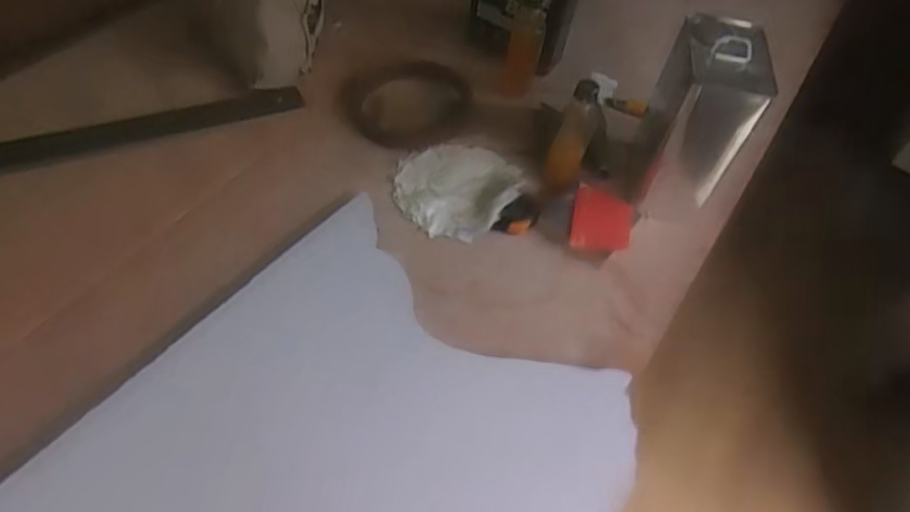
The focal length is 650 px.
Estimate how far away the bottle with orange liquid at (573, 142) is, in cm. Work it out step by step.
Opposite edges: (597, 82), (551, 190)
True size ≈ 15.9 cm
Size in pixels = √((597 - 551)² + (190 - 82)²) = 117 px
Distance from the camera = focal length · true size / size in pixels = 650 · 15.9 / 117 = 88.3 cm
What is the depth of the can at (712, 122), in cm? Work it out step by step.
Opposite edges: (720, 17), (637, 207)
True size ≈ 28.4 cm
Size in pixels = √((720 - 637)² + (207 - 17)²) = 207 px
Distance from the camera = focal length · true size / size in pixels = 650 · 28.4 / 207 = 89.2 cm
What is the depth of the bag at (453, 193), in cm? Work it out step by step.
Opposite edges: (392, 185), (531, 185)
True size ≈ 20.0 cm
Size in pixels = 531 - 392 = 139 px
Distance from the camera = focal length · true size / size in pixels = 650 · 20.0 / 139 = 93.5 cm
